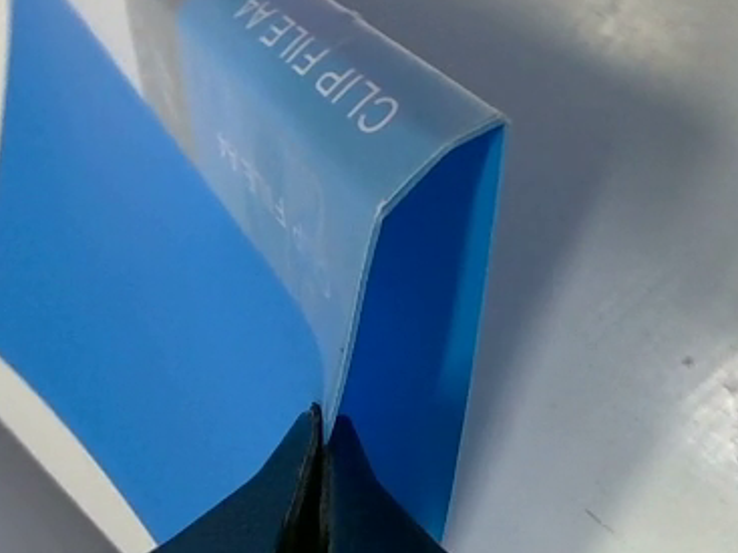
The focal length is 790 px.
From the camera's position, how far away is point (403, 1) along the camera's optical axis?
270 mm

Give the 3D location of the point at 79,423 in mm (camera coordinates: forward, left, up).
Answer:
(381, 143, -72)

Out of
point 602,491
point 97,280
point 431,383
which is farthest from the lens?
point 97,280

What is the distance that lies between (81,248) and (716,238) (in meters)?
0.25

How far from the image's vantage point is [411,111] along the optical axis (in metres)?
0.12

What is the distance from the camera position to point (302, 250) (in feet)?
0.47

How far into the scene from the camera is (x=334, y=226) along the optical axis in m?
0.13

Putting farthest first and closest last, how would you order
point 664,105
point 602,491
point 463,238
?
point 602,491
point 664,105
point 463,238

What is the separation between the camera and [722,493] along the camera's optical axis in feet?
0.83

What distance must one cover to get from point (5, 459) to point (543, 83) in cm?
36.7

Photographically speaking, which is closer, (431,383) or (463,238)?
(463,238)

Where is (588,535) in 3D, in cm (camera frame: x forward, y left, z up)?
(27.3, -7.8, -9.2)

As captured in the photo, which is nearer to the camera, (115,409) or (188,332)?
(188,332)

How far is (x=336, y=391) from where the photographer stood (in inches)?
5.37

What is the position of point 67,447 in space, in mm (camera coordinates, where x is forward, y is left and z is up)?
(399, 156, -88)

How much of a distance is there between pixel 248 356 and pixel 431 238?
0.15m

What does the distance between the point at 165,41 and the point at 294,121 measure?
7.6 centimetres

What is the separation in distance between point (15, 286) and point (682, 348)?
30.6 centimetres

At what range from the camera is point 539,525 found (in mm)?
282

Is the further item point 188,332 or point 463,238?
point 188,332

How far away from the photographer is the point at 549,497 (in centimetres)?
27.8

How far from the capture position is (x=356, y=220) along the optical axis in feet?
0.39

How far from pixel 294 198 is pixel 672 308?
15.7 cm
